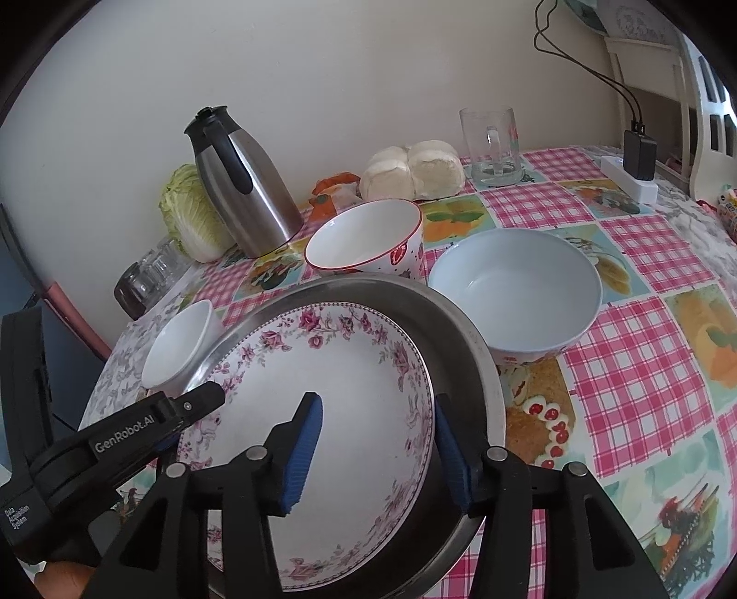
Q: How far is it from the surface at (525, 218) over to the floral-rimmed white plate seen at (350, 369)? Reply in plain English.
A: It comes to 25.9cm.
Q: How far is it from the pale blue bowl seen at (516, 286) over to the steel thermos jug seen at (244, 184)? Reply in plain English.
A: It comes to 35.3cm.
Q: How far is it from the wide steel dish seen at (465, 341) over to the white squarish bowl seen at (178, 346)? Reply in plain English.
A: It comes to 32.3cm.
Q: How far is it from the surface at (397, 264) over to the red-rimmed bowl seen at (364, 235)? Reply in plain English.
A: It comes to 9.1cm.
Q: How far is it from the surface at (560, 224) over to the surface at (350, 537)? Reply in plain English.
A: It comes to 33.7cm.
